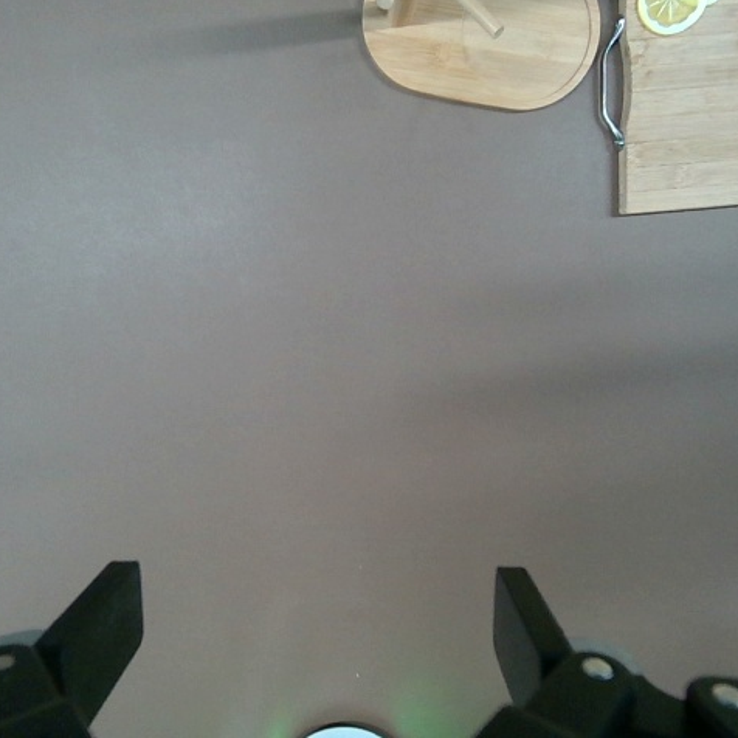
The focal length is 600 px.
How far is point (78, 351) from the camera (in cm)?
60.9
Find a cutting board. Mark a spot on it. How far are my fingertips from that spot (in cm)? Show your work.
Where the fingertips would meet: at (319, 599), depth ≈ 16.4 cm
Cutting board: at (425, 44), depth ≈ 54.7 cm
Forward = object depth - fingertip depth = 54.7 - 16.4 = 38.3 cm
Right of the fingertips ≈ 7.3 cm
Down from the fingertips ≈ -36.3 cm
Straight-line distance = √(forward² + right² + down²) = √(38.3² + 7.3² + (-36.3)²) = 53.3 cm
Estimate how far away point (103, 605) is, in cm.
13.0
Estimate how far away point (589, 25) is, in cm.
54.8
